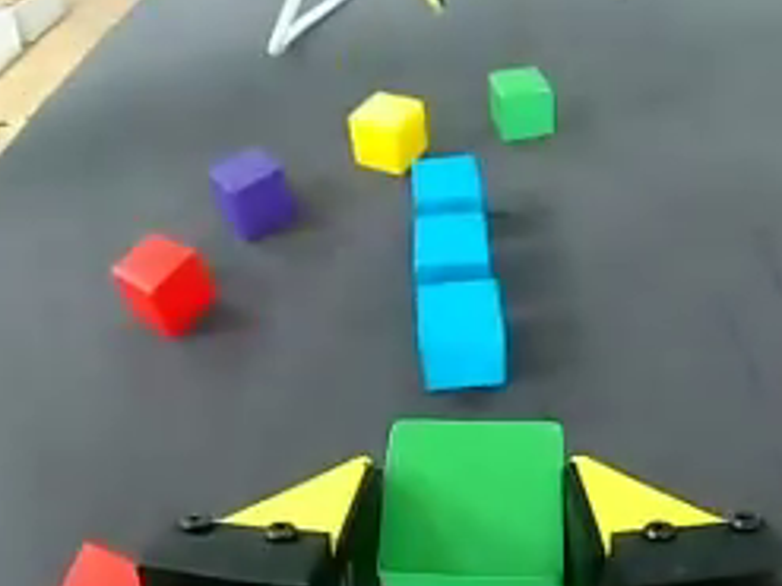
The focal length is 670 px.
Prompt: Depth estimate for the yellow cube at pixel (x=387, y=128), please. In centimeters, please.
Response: Approximately 34.3 centimeters

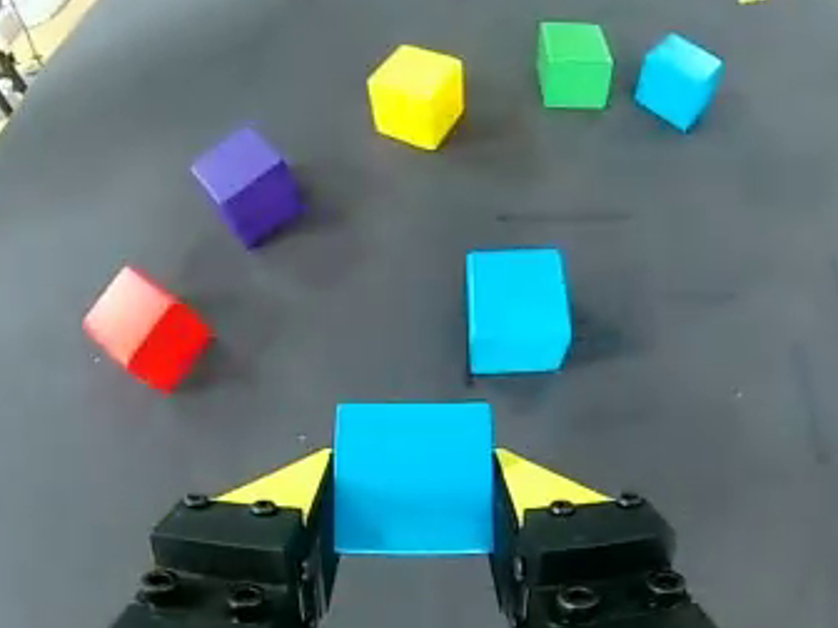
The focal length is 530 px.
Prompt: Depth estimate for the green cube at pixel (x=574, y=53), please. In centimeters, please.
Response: Approximately 21.6 centimeters

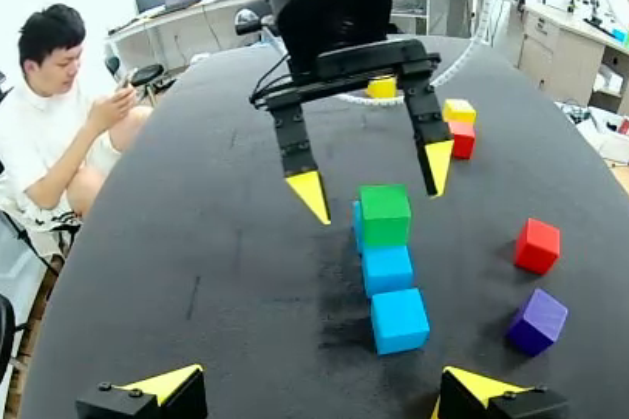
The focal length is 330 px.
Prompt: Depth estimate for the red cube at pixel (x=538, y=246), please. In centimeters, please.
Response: Approximately 21.1 centimeters

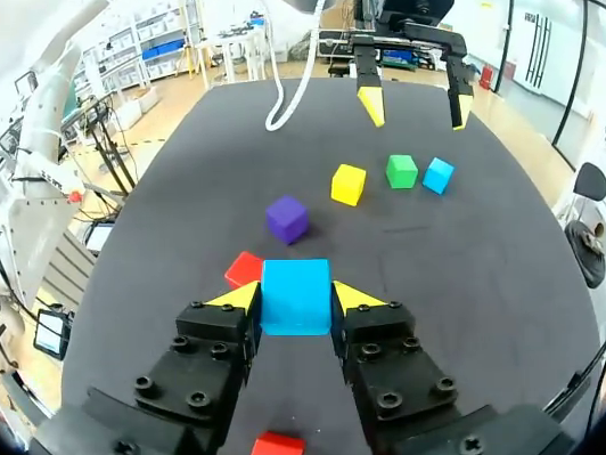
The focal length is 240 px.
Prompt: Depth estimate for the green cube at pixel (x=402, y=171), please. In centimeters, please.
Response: Approximately 26.8 centimeters

